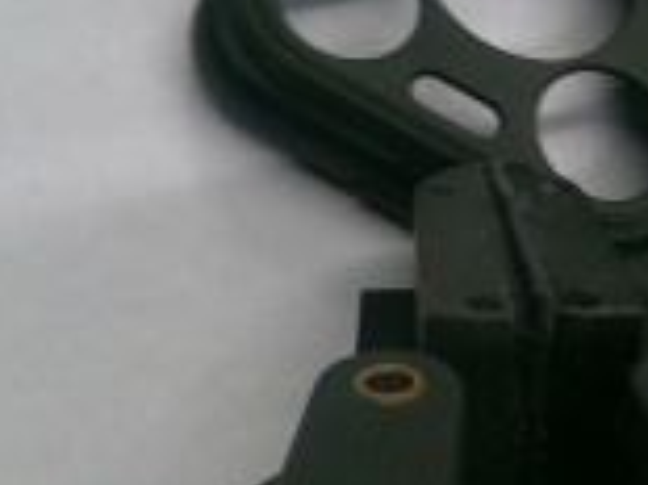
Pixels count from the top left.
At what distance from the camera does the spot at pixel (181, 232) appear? about 11.0 centimeters
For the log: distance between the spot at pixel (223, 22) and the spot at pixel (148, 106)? about 1.4 centimeters
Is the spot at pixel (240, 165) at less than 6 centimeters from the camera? no
